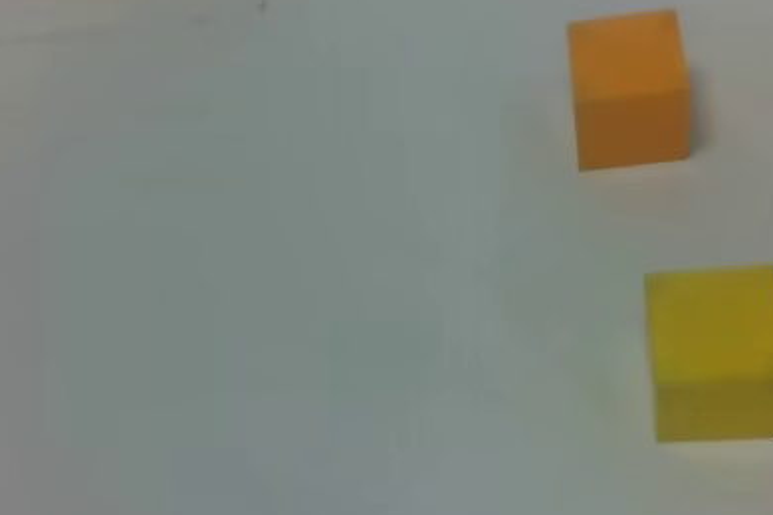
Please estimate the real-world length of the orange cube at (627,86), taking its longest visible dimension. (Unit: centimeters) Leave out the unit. 5.7
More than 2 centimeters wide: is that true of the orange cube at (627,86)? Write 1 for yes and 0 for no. 1
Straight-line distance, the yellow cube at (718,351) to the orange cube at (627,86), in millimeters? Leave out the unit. 116
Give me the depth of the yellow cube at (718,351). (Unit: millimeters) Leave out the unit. 358
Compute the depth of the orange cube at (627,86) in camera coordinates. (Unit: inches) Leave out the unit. 16.9
